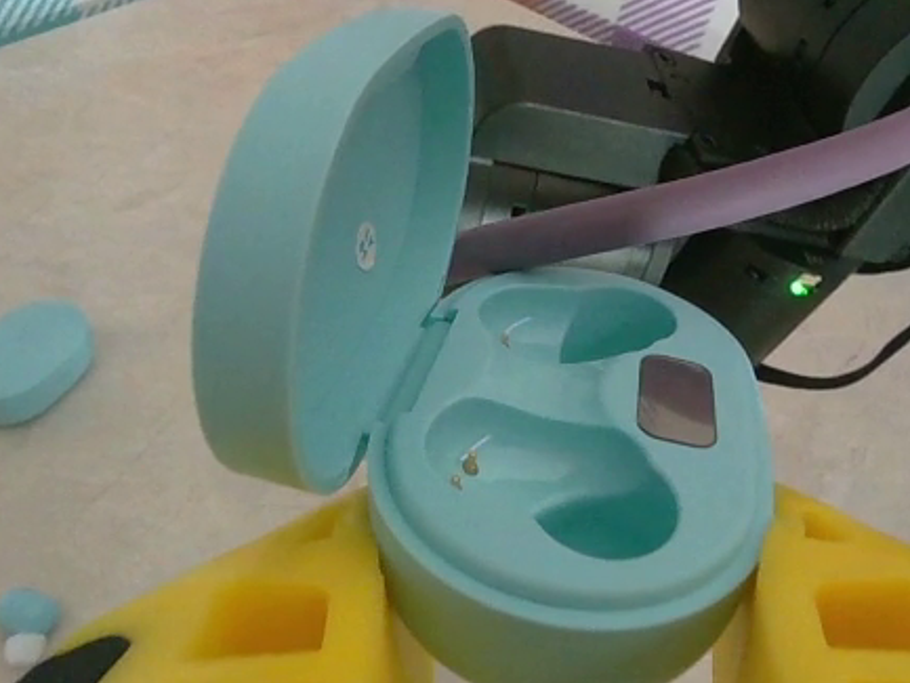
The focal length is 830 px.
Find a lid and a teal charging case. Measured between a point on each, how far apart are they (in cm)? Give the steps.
Lid: pixel (341, 255), depth: about 9.0 cm
Teal charging case: pixel (557, 423), depth: about 8.6 cm
Difference in the image plane: about 2.9 cm
Depth difference = 9.0 - 8.6 = 0.4 cm
Straight-line distance = sqrt(difference in the image plane^2 + depth difference^2) = sqrt(2.9^2 + 0.4^2) = 2.9 cm
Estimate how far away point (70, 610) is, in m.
0.310
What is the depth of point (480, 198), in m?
0.189
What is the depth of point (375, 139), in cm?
9.5
